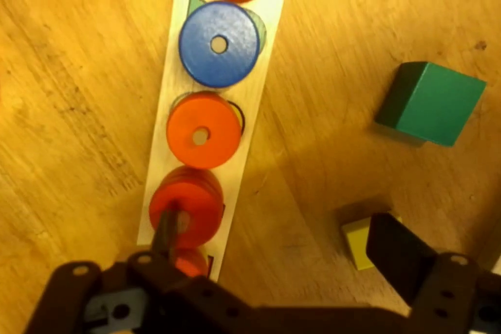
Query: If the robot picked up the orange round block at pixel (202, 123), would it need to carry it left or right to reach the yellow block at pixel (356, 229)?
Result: right
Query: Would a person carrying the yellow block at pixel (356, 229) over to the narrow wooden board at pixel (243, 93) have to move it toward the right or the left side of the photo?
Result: left
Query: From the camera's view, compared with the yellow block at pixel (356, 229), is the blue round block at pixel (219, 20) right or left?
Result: left
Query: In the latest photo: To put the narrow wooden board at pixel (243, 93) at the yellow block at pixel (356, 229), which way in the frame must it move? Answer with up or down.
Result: down
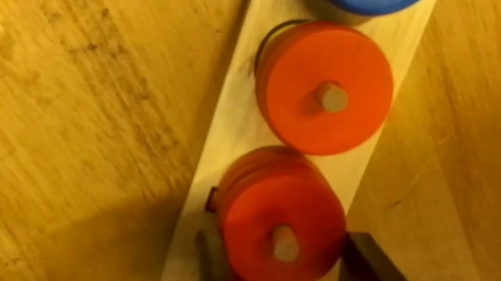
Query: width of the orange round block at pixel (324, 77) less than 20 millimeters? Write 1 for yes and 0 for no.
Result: 0
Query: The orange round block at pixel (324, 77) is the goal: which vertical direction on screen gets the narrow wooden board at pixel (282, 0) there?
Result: down
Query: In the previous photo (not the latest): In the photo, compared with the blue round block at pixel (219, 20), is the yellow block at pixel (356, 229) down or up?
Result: down
